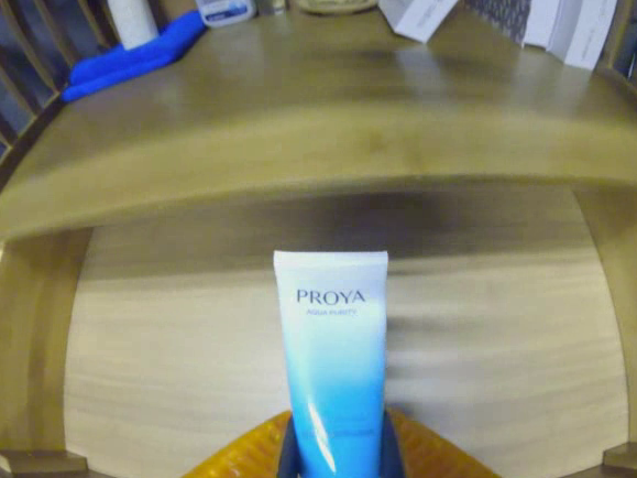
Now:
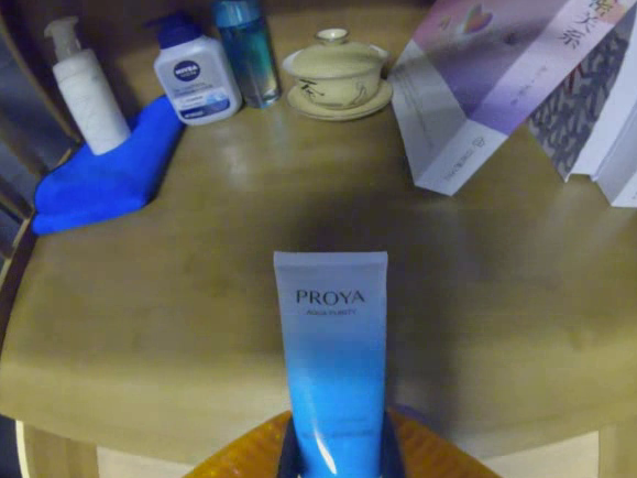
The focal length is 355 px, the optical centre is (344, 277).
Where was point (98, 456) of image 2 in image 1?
[69, 318]
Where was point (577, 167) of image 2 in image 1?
[528, 36]
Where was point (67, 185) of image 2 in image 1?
[100, 62]
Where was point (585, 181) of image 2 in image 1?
[541, 50]
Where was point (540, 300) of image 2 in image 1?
[504, 93]
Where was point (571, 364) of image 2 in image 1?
[544, 131]
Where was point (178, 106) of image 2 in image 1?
[205, 11]
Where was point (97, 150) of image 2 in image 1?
[128, 46]
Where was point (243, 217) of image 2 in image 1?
[255, 59]
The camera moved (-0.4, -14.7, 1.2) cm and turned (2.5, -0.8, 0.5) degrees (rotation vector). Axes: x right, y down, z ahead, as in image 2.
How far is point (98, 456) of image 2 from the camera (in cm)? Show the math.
Match in image 1: (69, 318)
Lens distortion: too large to triangulate
Depth by eye ≈ 23.8 cm
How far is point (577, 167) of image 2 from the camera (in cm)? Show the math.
Match in image 1: (528, 36)
Lens distortion: too large to triangulate
Depth by eye ≈ 21.0 cm
